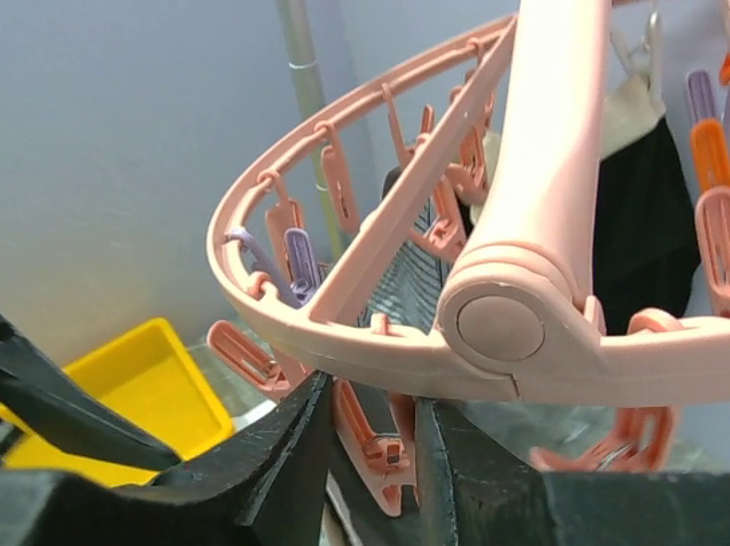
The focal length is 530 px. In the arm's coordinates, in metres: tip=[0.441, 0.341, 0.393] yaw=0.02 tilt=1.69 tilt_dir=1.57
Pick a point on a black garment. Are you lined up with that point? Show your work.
Black garment: at (644, 237)
Spot straight below the gripper: (373, 383)
Error right in the picture ≈ 0.178 m
Error up in the picture ≈ 0.246 m
Picture right, in the arm's axes = (cos(yaw), sin(yaw)) = (cos(0.02), sin(0.02)) = (1.000, 0.020)
Picture up, in the arm's axes = (-sin(yaw), cos(yaw)) = (-0.020, 1.000)
Move = error right × picture right + error up × picture up = 0.178 × (1.000, 0.020) + 0.246 × (-0.020, 1.000) = (0.173, 0.250) m
Target = tip + move = (0.441, 0.341) + (0.173, 0.250) = (0.614, 0.591) m
Length of the move = √(0.173² + 0.250²) = 0.304 m
Lined up (within 0.02 m)? 0.304 ≥ 0.02, so no
